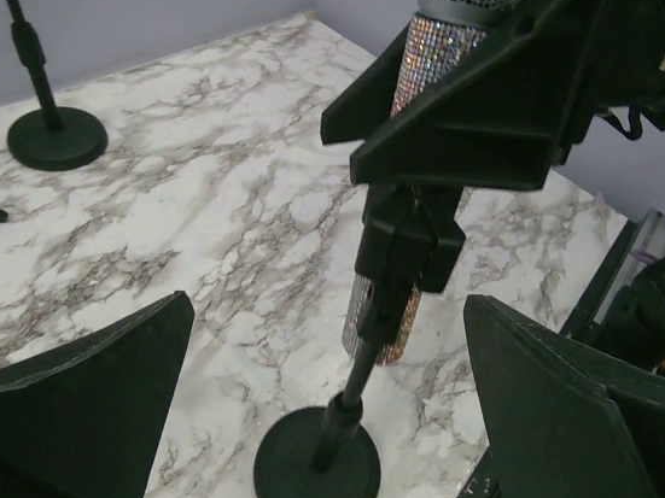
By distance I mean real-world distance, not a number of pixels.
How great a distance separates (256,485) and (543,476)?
0.350m

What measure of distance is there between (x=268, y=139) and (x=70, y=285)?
327mm

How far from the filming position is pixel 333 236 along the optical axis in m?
0.588

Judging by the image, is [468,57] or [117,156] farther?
[117,156]

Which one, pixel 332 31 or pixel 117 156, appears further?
pixel 332 31

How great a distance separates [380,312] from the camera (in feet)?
0.706

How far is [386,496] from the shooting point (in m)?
0.412

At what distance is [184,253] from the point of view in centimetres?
53.2

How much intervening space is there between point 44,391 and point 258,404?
0.383 metres

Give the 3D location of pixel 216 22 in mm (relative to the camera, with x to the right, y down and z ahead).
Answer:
(-198, -388, 810)

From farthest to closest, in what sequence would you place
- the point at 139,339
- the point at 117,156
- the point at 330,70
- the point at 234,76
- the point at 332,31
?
the point at 332,31
the point at 330,70
the point at 234,76
the point at 117,156
the point at 139,339

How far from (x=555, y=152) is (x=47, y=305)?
469 millimetres

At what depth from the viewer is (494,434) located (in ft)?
0.392

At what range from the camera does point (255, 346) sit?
0.478 metres

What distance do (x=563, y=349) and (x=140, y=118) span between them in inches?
26.62

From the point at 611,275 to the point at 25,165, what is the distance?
2.515ft

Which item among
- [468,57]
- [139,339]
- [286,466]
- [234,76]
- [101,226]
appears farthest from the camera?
[234,76]

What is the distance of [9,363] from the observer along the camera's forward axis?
16.74 inches

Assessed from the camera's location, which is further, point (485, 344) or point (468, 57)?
point (468, 57)

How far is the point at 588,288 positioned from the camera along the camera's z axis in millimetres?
614

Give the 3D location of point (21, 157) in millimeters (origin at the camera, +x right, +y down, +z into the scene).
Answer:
(-366, -108, 565)

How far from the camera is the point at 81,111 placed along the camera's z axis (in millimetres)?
623

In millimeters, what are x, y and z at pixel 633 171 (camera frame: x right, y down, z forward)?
(484, -124, 736)
